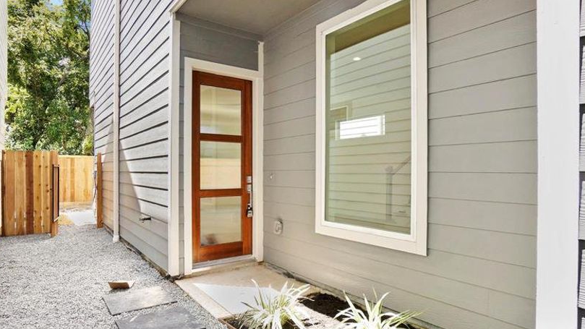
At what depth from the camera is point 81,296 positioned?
316cm

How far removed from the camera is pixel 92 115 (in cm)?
897

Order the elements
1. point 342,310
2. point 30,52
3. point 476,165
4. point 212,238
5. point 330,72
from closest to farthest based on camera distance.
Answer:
1. point 476,165
2. point 342,310
3. point 330,72
4. point 212,238
5. point 30,52

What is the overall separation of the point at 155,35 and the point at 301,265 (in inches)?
120

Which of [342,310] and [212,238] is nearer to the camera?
[342,310]

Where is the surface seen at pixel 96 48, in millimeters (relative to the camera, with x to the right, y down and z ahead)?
(-4497, -2650, 8403)

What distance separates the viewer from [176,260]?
11.6 ft

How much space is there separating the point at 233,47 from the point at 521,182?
315 cm

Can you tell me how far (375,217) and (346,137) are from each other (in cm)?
73

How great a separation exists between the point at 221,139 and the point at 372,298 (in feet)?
7.66

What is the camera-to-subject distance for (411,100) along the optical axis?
2387 millimetres

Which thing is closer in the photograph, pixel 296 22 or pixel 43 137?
pixel 296 22

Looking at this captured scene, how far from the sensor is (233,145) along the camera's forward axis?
13.1 feet

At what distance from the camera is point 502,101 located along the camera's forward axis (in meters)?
1.92

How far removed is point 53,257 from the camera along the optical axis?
15.1ft

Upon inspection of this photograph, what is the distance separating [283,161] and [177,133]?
111cm

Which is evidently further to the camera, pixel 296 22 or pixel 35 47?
pixel 35 47

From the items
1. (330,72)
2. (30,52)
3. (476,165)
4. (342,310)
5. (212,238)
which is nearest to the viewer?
(476,165)

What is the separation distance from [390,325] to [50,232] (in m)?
6.13

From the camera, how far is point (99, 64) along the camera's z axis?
7.88 metres

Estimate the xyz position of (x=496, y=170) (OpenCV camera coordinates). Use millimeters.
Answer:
(1167, 35, 1928)

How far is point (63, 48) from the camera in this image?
13981mm

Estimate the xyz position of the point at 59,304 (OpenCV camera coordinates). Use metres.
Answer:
(-1.94, 1.18, 2.96)
